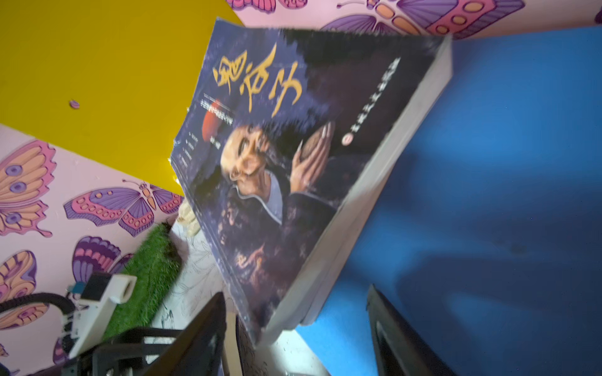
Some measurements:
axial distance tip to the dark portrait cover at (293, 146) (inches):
1.8
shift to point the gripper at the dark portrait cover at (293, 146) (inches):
right 0.0, then up 2.1
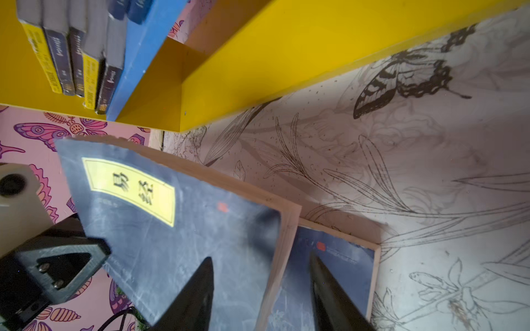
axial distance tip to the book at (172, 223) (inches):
1.7
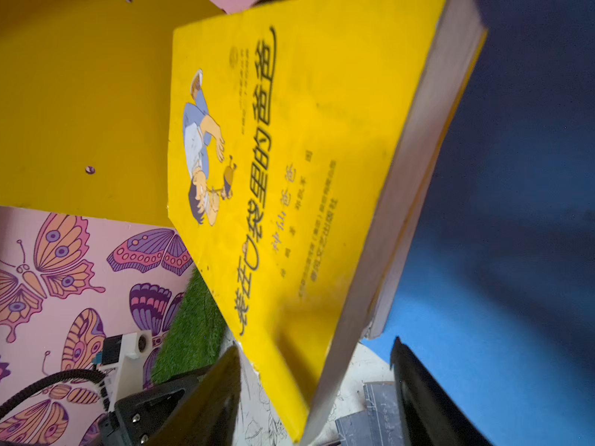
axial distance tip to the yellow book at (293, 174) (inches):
1.1
